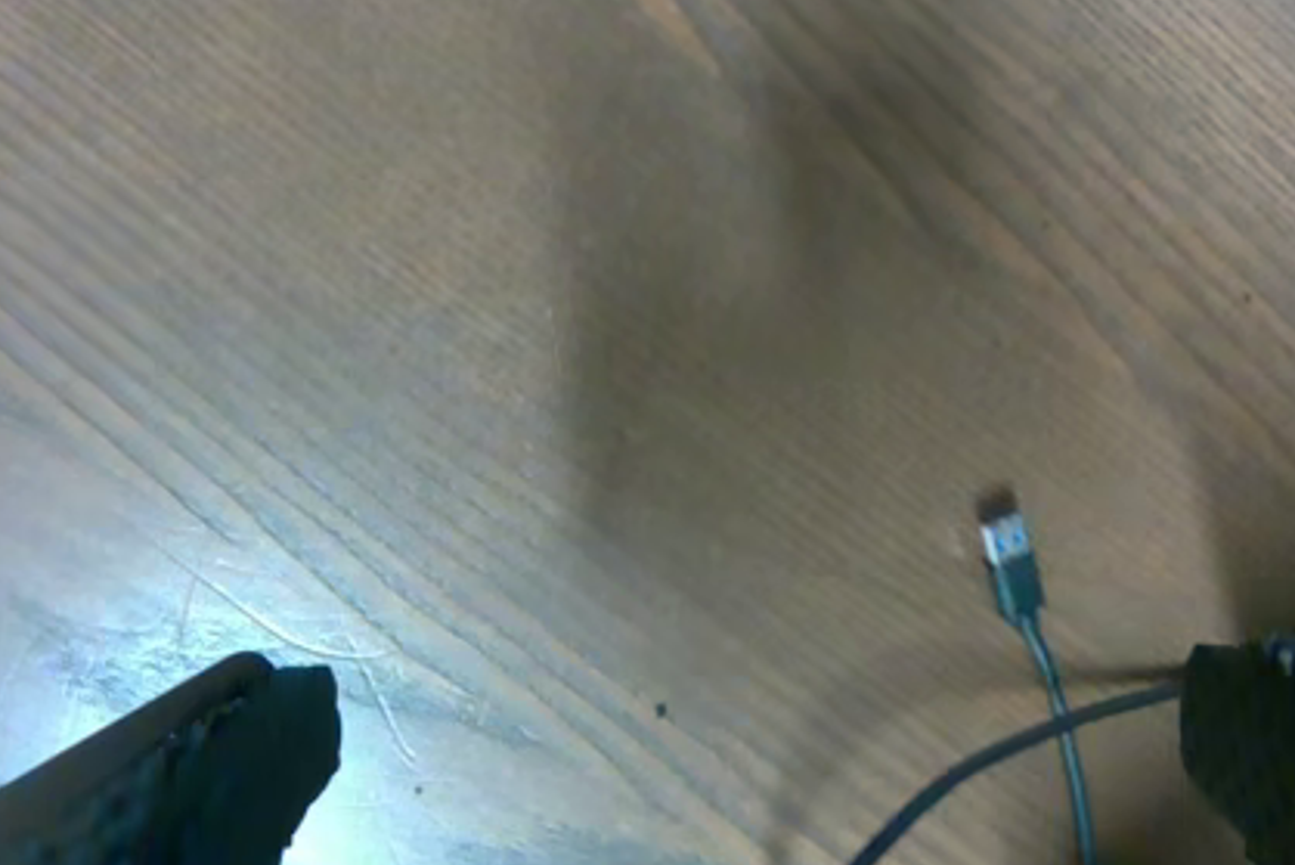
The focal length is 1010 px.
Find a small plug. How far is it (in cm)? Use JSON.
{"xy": [1002, 522], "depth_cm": 30.1}
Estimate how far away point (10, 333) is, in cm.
24.3
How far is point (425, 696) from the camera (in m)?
0.256
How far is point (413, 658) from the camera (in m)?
0.256
